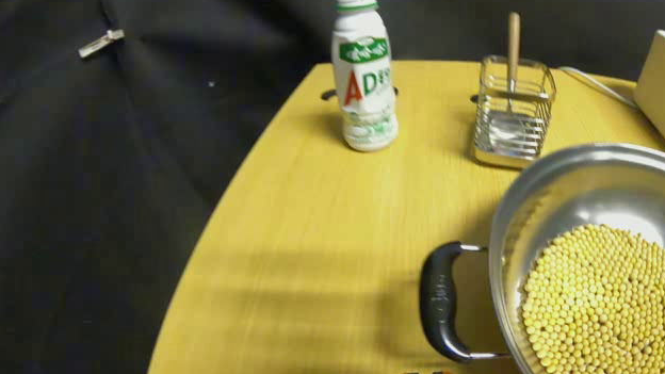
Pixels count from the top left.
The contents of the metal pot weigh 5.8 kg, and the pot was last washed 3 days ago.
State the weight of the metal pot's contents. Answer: 5.8 kg
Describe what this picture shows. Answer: A metal pot with small round yellow beads or beans in it, a white bottle and a wire basket holding a wooden-handled utensil are on a yellowish table against a dark backdrop.
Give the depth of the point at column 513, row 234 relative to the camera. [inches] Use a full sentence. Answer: The point at column 513, row 234 is at a depth of 8.3 in.
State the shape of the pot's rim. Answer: Round
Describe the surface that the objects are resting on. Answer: They are on a light yellowish wooden table with a curved edge.
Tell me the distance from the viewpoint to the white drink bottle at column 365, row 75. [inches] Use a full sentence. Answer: The distance from the camera to the white drink bottle at column 365, row 75 comes out to 12.7 in.
